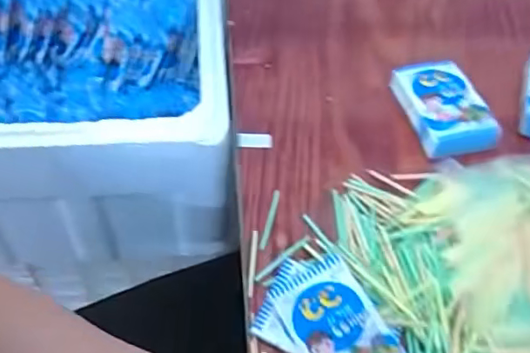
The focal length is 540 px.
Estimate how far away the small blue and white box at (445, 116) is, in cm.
55.3
